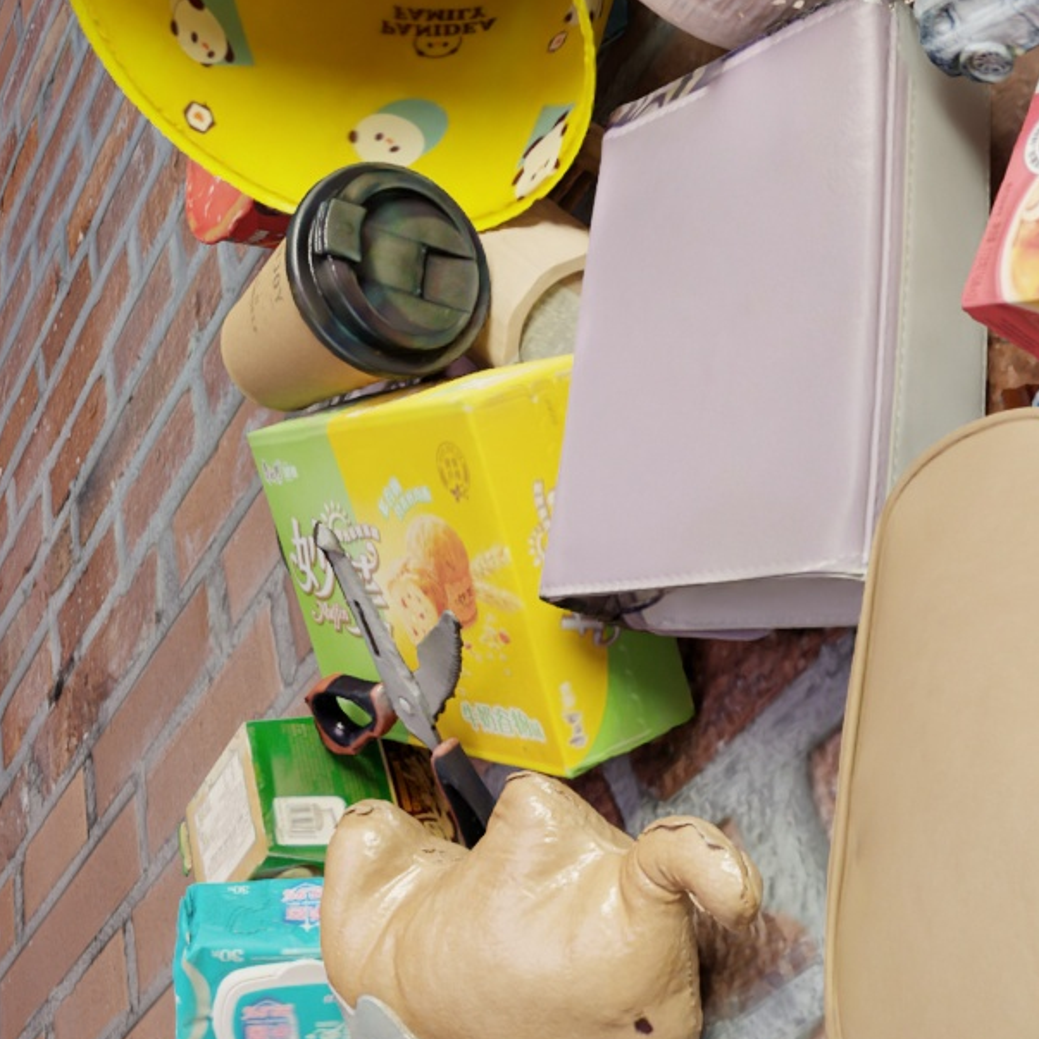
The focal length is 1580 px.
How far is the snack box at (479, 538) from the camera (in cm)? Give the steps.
Opposite edges: (431, 383), (561, 778)
Physical size across the view ≈ 18.3 cm
Apparent size = √((561 - 431)² + (778 - 383)²) = 416 px
Depth = focal length × physical size / apparent size = 1580 × 18.3 / 416 = 69.5 cm
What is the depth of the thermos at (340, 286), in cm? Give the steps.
Opposite edges: (226, 315), (489, 313)
Physical size across the view ≈ 11.6 cm
Apparent size = √((489 - 226)² + (315 - 313)²) = 263 px
Depth = focal length × physical size / apparent size = 1580 × 11.6 / 263 = 69.7 cm
